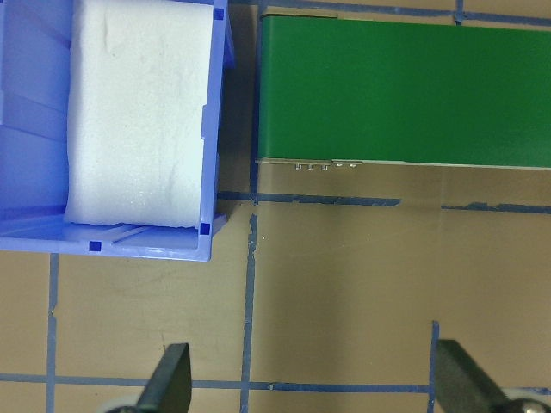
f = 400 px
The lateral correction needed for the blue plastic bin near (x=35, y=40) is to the left.
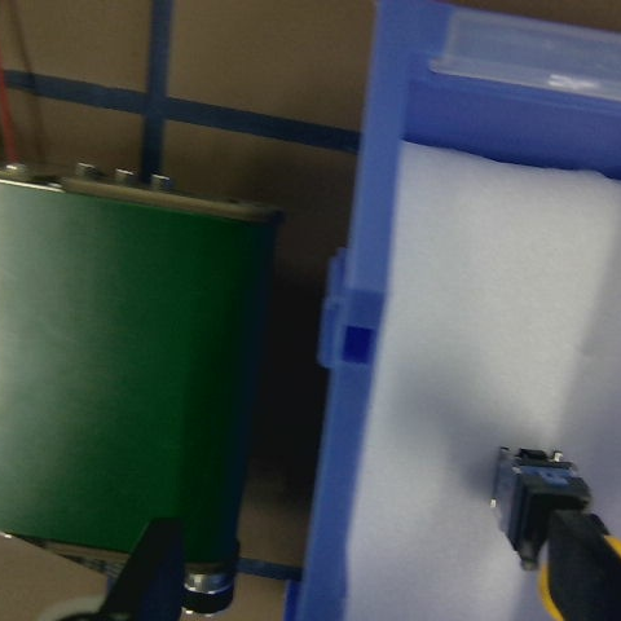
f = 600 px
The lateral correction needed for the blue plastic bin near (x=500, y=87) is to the right.
